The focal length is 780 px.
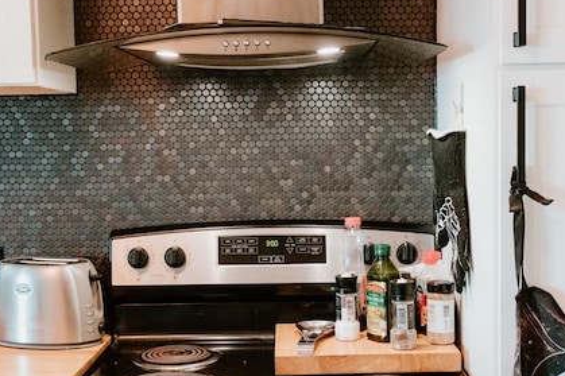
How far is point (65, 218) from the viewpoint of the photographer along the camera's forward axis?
6.72 feet

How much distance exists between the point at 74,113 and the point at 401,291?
964 mm

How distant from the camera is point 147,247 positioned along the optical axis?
1970mm

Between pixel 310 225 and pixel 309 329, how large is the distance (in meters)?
0.27

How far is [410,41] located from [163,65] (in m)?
0.66

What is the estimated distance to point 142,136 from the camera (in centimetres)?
204

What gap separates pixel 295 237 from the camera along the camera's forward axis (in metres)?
1.96

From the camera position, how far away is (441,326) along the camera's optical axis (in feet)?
5.68

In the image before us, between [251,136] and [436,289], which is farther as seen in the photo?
[251,136]

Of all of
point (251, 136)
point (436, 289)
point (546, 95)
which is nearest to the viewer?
point (546, 95)

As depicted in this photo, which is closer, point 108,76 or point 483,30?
point 483,30

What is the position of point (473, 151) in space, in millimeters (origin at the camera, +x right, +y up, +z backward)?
(397, 75, -1634)

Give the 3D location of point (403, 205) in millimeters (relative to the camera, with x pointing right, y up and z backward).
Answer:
(312, -45, -2024)

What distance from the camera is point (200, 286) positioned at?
196cm

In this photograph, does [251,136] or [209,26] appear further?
[251,136]

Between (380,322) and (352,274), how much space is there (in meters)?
0.13

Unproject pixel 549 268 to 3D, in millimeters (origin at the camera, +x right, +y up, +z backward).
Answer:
(493, -150, -1455)

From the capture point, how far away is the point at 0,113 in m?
2.04

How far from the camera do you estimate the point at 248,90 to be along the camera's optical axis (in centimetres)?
203

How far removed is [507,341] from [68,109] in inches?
48.7

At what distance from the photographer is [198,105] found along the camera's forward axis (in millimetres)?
2033

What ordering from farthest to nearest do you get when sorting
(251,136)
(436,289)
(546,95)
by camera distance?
(251,136) → (436,289) → (546,95)

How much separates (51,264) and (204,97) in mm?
569
